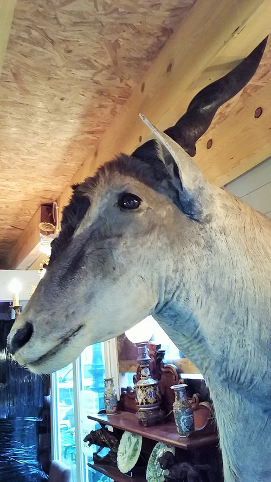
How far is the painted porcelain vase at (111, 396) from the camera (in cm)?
191.2
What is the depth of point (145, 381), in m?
1.519
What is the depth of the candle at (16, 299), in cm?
215.2
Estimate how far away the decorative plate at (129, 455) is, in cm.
162.0
